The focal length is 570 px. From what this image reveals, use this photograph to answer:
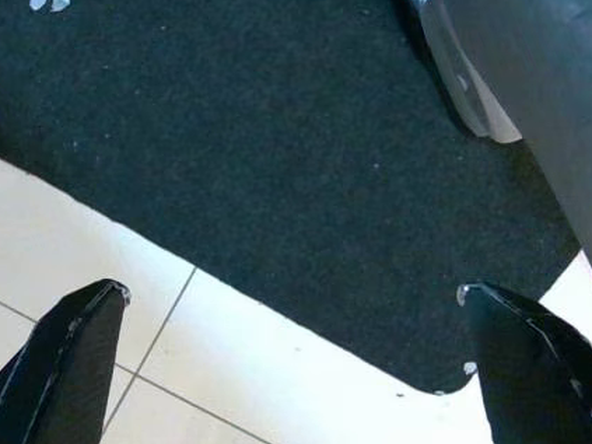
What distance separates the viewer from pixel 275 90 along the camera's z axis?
1.944ft

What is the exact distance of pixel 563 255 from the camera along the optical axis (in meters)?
0.66

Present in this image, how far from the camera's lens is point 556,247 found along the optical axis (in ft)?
2.17

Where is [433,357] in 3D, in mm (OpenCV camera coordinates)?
(174, 171, 719)

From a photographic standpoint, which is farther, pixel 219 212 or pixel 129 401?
pixel 129 401

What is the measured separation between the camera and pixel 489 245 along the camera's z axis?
66.1cm

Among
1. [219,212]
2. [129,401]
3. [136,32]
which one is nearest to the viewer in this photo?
[136,32]

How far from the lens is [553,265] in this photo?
66.8cm

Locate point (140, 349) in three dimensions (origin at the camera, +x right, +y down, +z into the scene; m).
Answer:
(-0.206, 0.168, 0.730)

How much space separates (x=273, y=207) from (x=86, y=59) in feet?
0.86

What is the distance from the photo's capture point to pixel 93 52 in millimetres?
576

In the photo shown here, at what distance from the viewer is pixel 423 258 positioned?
0.67 m

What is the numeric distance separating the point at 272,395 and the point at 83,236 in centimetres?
32.5

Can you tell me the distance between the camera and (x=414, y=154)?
62.5 centimetres

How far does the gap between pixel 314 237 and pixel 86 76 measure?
1.023 feet

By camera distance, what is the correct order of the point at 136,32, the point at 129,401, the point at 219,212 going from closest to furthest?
1. the point at 136,32
2. the point at 219,212
3. the point at 129,401

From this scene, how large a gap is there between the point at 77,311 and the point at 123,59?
544 mm

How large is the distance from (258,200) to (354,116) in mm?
145

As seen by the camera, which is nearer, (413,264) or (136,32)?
(136,32)

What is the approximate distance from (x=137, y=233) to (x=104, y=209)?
0.05m

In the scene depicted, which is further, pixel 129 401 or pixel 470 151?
pixel 129 401

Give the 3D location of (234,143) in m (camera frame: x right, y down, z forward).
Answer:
(-0.068, -0.087, 0.612)

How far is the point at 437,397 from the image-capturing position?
74.4 centimetres
